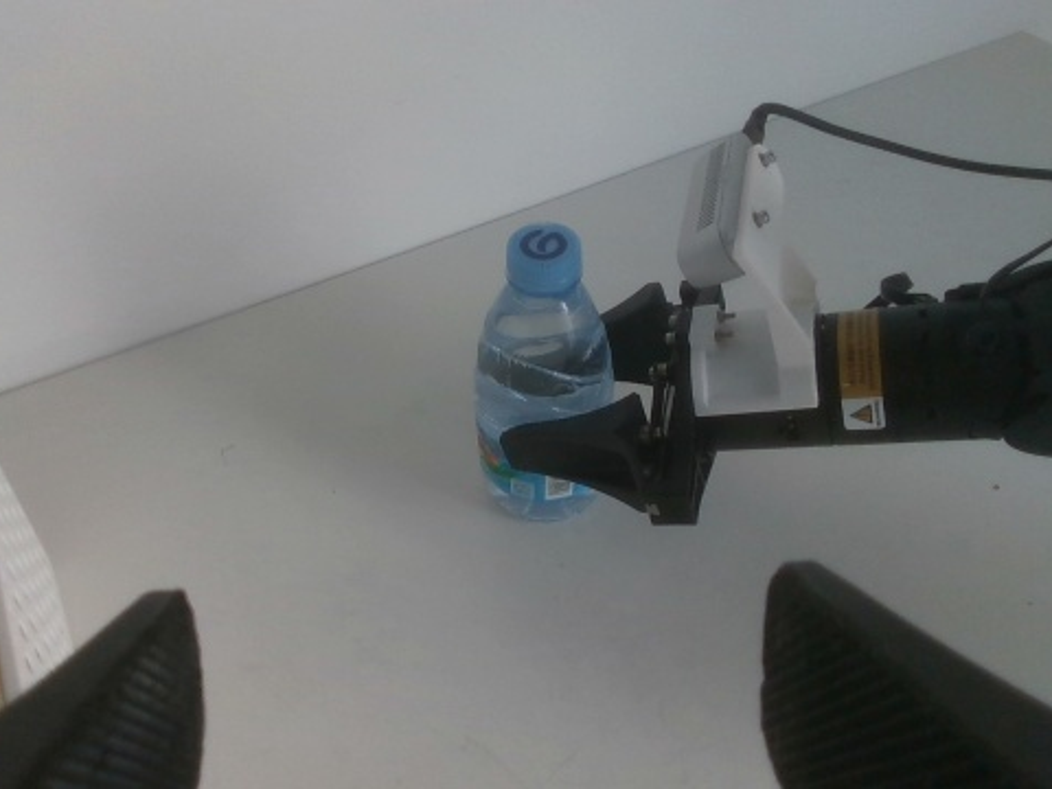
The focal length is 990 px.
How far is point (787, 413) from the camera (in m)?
0.404
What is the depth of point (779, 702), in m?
0.115
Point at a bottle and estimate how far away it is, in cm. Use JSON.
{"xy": [542, 375], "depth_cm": 43.8}
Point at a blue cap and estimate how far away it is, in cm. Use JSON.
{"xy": [542, 255], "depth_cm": 41.4}
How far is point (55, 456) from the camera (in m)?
0.600
